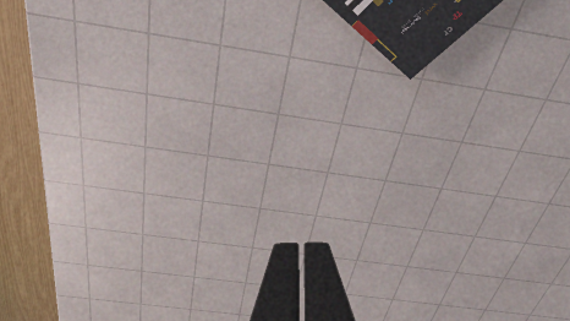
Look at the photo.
in-plane offset from the gripper axis to the spot at (x=162, y=309) = Left by 124 millimeters and down by 287 millimeters.
the spot at (x=56, y=186) L-R distance from jaws = Left by 180 millimeters.
fingertip distance (the spot at (x=38, y=33)) = 262 millimeters.
estimated depth of the spot at (x=56, y=186) = 362 millimeters.
the spot at (x=162, y=309) offset from the fingertips along pointing direction = 225 millimeters.
